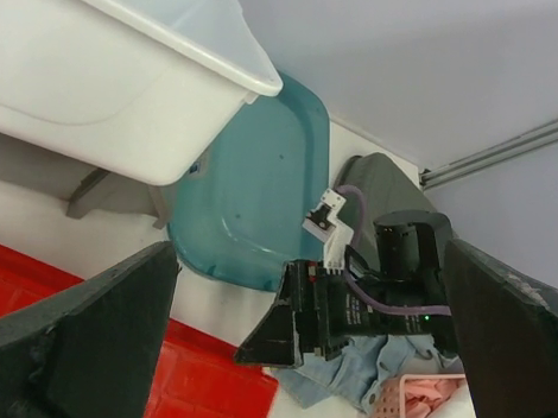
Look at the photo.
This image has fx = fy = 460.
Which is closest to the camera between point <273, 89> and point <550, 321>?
Point <550, 321>, by the look of it.
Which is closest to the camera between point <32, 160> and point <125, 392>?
Point <125, 392>, by the look of it.
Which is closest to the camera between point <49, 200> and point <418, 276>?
Point <418, 276>, by the look of it.
